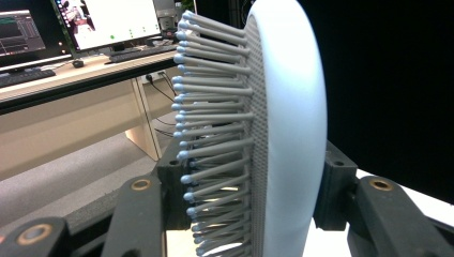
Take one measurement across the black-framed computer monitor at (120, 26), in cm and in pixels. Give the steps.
Actual span ≈ 64.7 cm
Opposite edges: (63, 26), (159, 26)
Span in the image = 159 - 63 = 96 px
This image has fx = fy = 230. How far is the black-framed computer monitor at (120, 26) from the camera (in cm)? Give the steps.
Depth = focal length · actual span / span in the image = 230 · 64.7 / 96 = 155.0 cm
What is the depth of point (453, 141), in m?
0.50
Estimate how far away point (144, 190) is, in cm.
6.9
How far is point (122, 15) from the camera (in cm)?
164.2
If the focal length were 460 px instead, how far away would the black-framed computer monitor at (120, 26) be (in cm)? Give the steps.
Depth = focal length · actual span / span in the image = 460 · 64.7 / 96 = 310.0 cm
